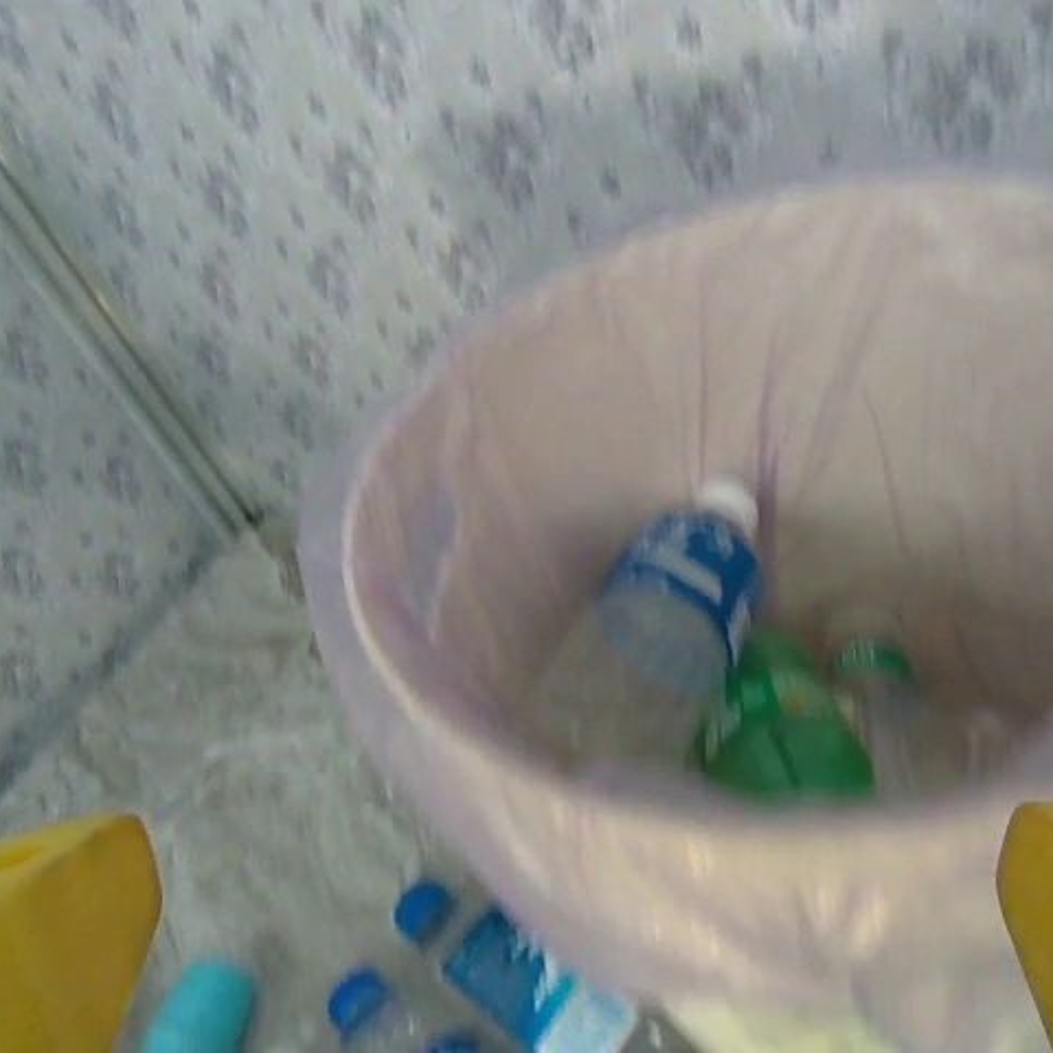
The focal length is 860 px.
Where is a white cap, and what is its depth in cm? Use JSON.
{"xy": [727, 494], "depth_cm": 40.1}
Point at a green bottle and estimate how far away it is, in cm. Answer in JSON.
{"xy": [779, 740], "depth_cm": 32.0}
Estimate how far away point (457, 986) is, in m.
0.39
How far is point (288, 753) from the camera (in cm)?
59.4
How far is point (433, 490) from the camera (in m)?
0.30
